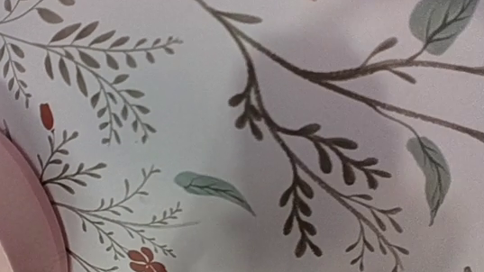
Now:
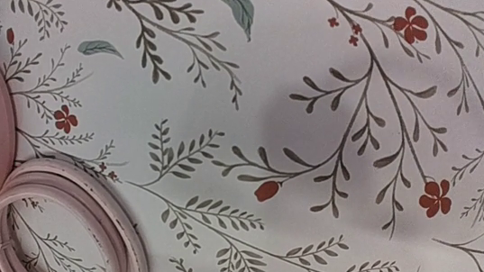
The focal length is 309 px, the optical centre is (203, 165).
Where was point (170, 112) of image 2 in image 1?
out of view
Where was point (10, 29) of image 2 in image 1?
[45, 105]
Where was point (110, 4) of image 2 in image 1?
[242, 121]
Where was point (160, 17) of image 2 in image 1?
[327, 169]
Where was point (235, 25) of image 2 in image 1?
[422, 202]
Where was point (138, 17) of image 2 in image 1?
[290, 159]
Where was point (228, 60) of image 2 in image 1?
[399, 245]
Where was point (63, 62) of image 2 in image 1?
[146, 191]
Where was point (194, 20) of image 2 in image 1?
[375, 185]
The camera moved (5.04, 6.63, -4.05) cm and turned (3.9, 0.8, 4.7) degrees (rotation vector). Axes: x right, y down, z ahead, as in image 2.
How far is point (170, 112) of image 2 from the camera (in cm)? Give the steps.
Match in image 1: out of view, so can't triangulate
Estimated depth ≈ 12.9 cm
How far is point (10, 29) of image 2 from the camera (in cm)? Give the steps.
Match in image 1: (45, 105)
Lens distortion: too large to triangulate
Estimated depth ≈ 13.7 cm
